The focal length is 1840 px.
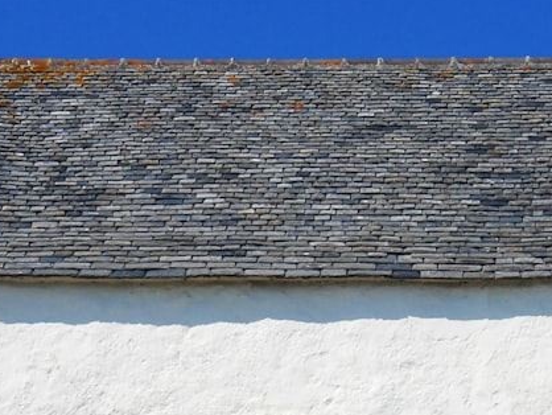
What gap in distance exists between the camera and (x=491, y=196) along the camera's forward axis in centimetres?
2505

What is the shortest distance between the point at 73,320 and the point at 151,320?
0.99 m

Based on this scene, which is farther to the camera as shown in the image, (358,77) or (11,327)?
(358,77)

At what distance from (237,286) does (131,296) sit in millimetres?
1355

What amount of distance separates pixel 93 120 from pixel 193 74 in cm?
207

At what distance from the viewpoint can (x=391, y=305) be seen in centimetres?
2332

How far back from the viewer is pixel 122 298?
77.3ft

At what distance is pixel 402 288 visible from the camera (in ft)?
76.7

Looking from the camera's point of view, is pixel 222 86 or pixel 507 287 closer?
pixel 507 287

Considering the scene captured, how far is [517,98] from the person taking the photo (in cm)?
2749

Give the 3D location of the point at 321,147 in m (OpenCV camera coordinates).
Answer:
(0.65, -0.86, 26.35)

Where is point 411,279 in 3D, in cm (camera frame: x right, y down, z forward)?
(171, 91, 2332)

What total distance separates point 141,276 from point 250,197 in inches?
94.3

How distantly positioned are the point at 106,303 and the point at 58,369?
1041mm

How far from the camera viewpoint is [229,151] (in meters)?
26.3

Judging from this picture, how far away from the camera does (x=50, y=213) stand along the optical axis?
81.5 ft

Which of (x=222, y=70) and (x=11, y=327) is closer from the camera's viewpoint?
(x=11, y=327)

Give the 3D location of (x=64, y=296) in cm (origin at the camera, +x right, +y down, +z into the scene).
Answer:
(-270, 114, 2357)

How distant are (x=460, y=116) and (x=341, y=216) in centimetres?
333

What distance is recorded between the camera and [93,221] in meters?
24.7

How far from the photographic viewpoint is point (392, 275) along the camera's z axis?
76.5ft
